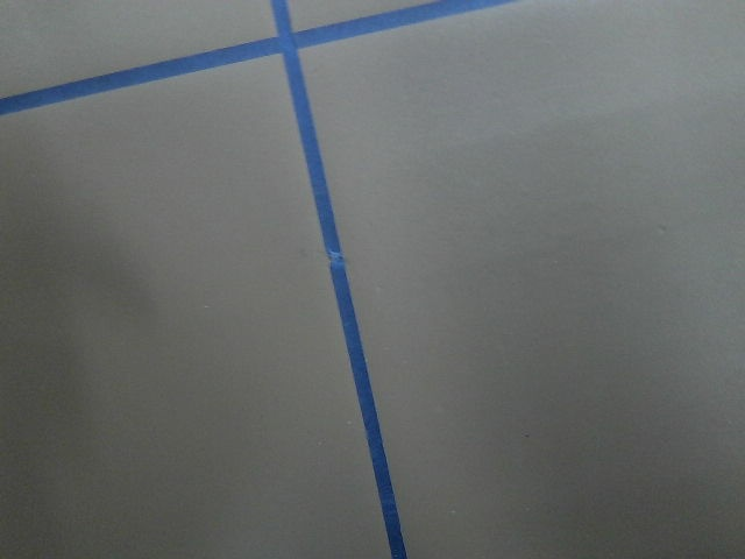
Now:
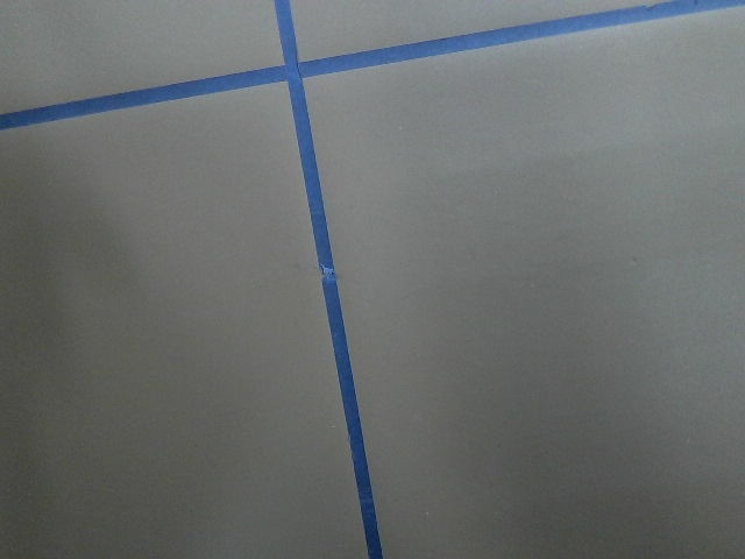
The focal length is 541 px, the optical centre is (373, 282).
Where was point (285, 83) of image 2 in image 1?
[280, 55]
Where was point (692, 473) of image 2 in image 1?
[735, 454]
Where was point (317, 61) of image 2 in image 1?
[312, 30]
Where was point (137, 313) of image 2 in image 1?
[133, 311]
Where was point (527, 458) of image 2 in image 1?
[558, 446]
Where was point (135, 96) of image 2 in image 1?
[120, 77]
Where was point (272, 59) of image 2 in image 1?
[265, 31]
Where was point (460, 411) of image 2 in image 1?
[483, 400]
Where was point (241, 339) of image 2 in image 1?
[245, 333]
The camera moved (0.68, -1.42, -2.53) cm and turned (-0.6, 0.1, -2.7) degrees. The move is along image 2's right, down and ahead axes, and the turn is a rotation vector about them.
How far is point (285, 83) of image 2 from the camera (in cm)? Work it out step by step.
Match in image 1: (280, 55)
Lens distortion: small
With the camera's turn undone = (280, 55) rotated by (0.6, -0.1, 2.7) degrees = (290, 44)
Disparity in y = 44 - 83 = -39 px
Pixels from centre = 44 - 282 = -238 px
Depth = (focal length · move down - pixels from centre · move ahead) / disparity = (541 · (-1.42) - (-238) · (-2.53)) / (-39) = (-768.22 - 602.14) / (-39) = -1370.36 / (-39) = 35.1 cm
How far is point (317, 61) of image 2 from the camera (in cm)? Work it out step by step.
Match in image 1: (312, 30)
Lens distortion: small
With the camera's turn undone = (312, 30) rotated by (0.6, -0.1, 2.7) degrees = (323, 20)
Disparity in y = 20 - 61 = -41 px
Pixels from centre = 20 - 282 = -262 px
Depth = (focal length · move down - pixels from centre · move ahead) / disparity = (541 · (-1.42) - (-262) · (-2.53)) / (-41) = (-768.22 - 662.86) / (-41) = -1431.08 / (-41) = 34.9 cm
